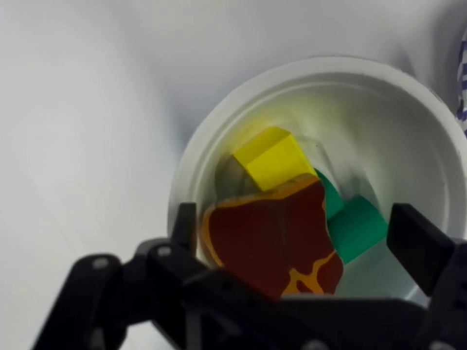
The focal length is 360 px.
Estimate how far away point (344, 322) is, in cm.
8.7
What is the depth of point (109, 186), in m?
0.223
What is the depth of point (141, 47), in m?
0.212
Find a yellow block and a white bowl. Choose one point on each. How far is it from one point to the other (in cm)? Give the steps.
Yellow block: pixel (270, 157), depth ~ 19.3 cm
White bowl: pixel (374, 128), depth ~ 19.9 cm
Gap in the image plane ~ 6.1 cm
Depth gap = 19.9 - 19.3 = 0.6 cm
Total distance = sqrt(gap in the image plane**2 + depth gap**2) = sqrt(6.1**2 + 0.6**2) = 6.1 cm
